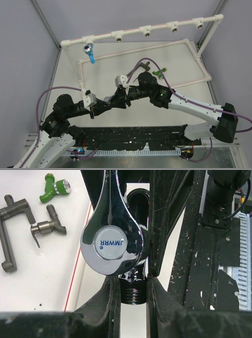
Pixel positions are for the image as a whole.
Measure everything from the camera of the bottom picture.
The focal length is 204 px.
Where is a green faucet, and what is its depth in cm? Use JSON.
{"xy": [55, 186], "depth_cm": 54.9}
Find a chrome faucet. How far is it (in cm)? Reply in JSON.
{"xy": [111, 238], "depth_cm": 9.9}
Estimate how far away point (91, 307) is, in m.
0.084
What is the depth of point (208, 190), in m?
0.525
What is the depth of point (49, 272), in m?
0.439
